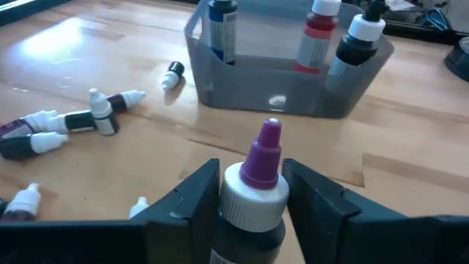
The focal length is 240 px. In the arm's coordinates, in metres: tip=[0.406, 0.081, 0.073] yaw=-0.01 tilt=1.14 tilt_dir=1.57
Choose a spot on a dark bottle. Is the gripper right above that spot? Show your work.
Dark bottle: pixel (256, 192)
Spot straight below the gripper: (256, 172)
Error right in the picture ≈ -0.002 m
Error up in the picture ≈ -0.019 m
Picture right, in the arm's axes = (cos(yaw), sin(yaw)) = (cos(-0.01), sin(-0.01)) = (1.000, -0.010)
Picture up, in the arm's axes = (-sin(yaw), cos(yaw)) = (0.010, 1.000)
Move = error right × picture right + error up × picture up = -0.002 × (1.000, -0.010) + (-0.019) × (0.010, 1.000) = (-0.002, -0.019) m
New position = tip + move = (0.406, 0.081) + (-0.002, -0.019) = (0.404, 0.062) m
Length of the move = √((-0.002)² + (-0.019)²) = 0.019 m
Lined up (within 0.02 m)? 0.019 < 0.02, so yes
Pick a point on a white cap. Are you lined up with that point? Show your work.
White cap: pixel (367, 28)
Spot straight below the gripper: (256, 172)
Error right in the picture ≈ 0.108 m
Error up in the picture ≈ 0.147 m
Picture right, in the arm's axes = (cos(yaw), sin(yaw)) = (cos(-0.01), sin(-0.01)) = (1.000, -0.010)
Picture up, in the arm's axes = (-sin(yaw), cos(yaw)) = (0.010, 1.000)
Move = error right × picture right + error up × picture up = 0.108 × (1.000, -0.010) + 0.147 × (0.010, 1.000) = (0.109, 0.146) m
New position = tip + move = (0.406, 0.081) + (0.109, 0.146) = (0.515, 0.227) m
Length of the move = √(0.109² + 0.146²) = 0.182 m
Lined up (within 0.02 m)? 0.182 ≥ 0.02, so no
